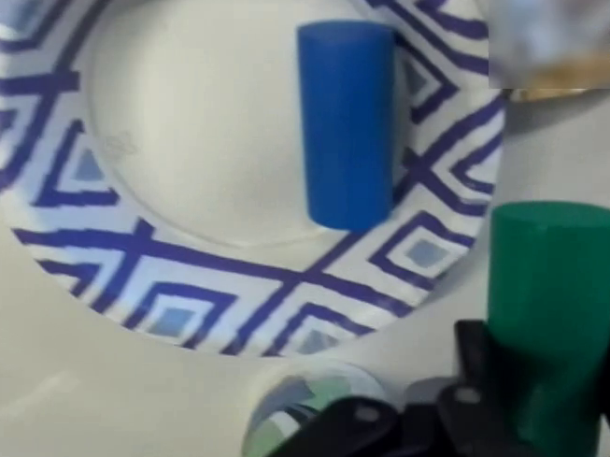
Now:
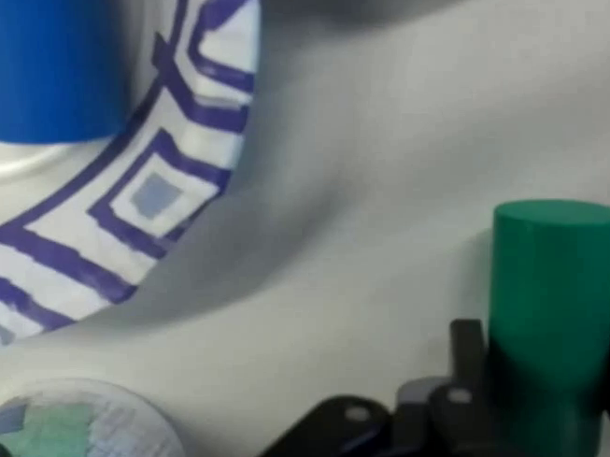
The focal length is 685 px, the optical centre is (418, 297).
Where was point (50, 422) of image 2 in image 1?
[326, 390]
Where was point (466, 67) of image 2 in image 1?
[591, 149]
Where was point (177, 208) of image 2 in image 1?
[444, 261]
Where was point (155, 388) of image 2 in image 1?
[371, 363]
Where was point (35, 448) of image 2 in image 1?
hidden
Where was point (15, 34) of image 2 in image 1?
[353, 168]
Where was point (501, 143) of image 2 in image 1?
[609, 192]
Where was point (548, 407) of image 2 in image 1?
moved
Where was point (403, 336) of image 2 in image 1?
hidden
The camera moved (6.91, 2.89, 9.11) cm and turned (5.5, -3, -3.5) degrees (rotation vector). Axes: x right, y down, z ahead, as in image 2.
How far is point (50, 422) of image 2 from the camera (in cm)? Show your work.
Same point in image 1: (326, 390)
Lens distortion: small
With the camera's turn undone = (326, 390) rotated by (-5.5, 3, 3.5) degrees = (353, 452)
Shift in x = 353 − 50 = 303 px
Pixels from centre = 353 − 418 = -65 px
Depth = (focal length × move right − pixels from centre × move ahead) / shift = (685 × 6.91 − (-65) × 9.11) / 303 = (4733.35 − (-592.15)) / 303 = 5325.5 / 303 = 17.6 cm
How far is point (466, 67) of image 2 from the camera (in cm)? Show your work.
Same point in image 1: (591, 149)
Lens distortion: small
With the camera's turn undone = (591, 149) rotated by (-5.5, 3, 3.5) degrees = (634, 227)
Shift in x = 634 − 466 = 168 px
Pixels from centre = 634 − 418 = 216 px
Depth = (focal length × move right − pixels from centre × move ahead) / shift = (685 × 6.91 − 216 × 9.11) / 168 = (4733.35 − 1967.76) / 168 = 2765.59 / 168 = 16.5 cm
